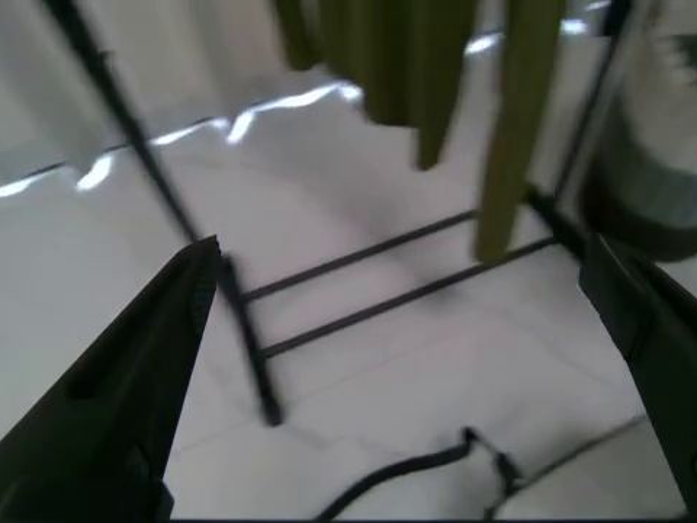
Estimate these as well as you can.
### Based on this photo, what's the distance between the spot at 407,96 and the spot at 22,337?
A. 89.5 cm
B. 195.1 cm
A.

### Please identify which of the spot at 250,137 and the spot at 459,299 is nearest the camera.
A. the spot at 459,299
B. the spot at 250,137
A.

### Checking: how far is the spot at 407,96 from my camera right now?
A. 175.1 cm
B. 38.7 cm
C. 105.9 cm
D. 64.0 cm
D.

